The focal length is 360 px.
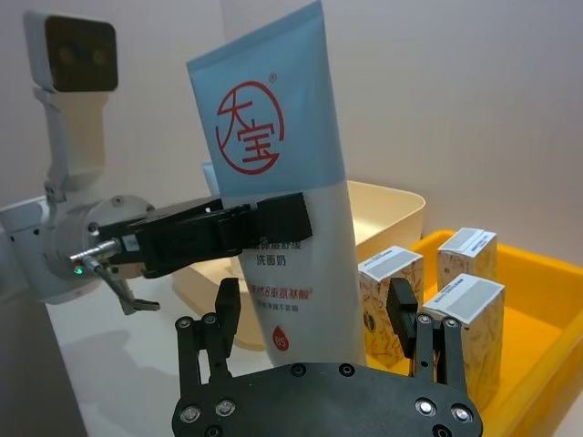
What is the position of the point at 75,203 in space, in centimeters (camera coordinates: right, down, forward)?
(-15.3, -1.0, 25.0)

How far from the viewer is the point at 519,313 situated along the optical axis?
0.389 m

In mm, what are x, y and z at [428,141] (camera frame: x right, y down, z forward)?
(198, -112, 521)

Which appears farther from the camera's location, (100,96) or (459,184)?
(459,184)

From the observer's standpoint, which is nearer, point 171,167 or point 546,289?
point 546,289

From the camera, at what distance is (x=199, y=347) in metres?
0.143

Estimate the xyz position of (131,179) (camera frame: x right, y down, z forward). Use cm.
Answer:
(-35.0, -8.3, 77.2)

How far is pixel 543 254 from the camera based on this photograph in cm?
44.9

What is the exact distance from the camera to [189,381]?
12.7cm

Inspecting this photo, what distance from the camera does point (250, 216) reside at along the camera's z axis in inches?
5.92

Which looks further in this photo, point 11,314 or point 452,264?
point 11,314

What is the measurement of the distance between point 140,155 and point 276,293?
0.708m

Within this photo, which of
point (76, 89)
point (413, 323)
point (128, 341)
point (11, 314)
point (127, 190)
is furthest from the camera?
point (127, 190)

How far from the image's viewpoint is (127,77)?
70.9cm

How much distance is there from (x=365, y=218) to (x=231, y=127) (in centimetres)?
51.3

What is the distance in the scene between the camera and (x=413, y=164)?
55.4 cm

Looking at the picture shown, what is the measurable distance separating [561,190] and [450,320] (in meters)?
0.370

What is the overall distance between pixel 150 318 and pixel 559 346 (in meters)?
0.428

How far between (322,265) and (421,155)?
442mm

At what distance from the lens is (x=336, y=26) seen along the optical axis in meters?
0.579

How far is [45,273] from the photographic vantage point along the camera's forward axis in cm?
25.3

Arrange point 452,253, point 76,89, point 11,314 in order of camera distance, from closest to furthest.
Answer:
point 76,89 → point 452,253 → point 11,314

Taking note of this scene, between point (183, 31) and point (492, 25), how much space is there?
60.0cm
